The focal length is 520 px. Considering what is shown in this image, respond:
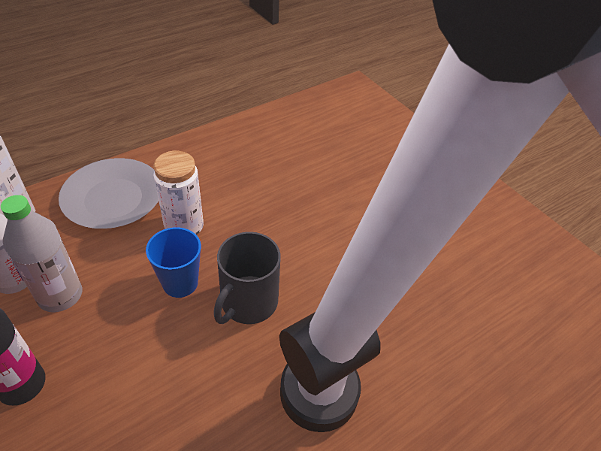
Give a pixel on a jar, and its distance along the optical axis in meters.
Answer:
[179,191], 0.762 meters

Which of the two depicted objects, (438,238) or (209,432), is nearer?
(438,238)

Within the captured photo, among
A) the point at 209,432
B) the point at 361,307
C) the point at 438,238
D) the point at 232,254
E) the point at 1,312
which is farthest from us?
the point at 232,254

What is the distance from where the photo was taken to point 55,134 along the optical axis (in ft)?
6.816

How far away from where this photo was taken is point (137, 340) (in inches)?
28.54

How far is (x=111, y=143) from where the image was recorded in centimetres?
206.2

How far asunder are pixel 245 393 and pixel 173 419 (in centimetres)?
9.6

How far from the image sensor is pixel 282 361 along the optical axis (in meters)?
0.717

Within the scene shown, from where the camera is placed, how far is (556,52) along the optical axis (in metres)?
0.184

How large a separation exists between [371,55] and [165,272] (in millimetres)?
2195

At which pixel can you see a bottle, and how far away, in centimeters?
(40, 256), 65.8 centimeters

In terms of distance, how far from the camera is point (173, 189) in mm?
757

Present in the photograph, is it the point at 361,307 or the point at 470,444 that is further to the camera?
the point at 470,444

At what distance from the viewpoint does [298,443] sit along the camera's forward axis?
64.6 centimetres

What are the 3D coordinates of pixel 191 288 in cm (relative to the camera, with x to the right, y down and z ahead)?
(-16.2, 9.3, 76.8)

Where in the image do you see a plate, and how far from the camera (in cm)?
(109, 193), 90.1 cm

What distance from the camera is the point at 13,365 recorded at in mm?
603

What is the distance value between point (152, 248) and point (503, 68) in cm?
61.8

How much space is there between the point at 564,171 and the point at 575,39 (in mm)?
2188

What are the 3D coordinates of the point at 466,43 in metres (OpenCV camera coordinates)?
(0.069, -0.075, 0.214)

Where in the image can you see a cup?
(173, 255)
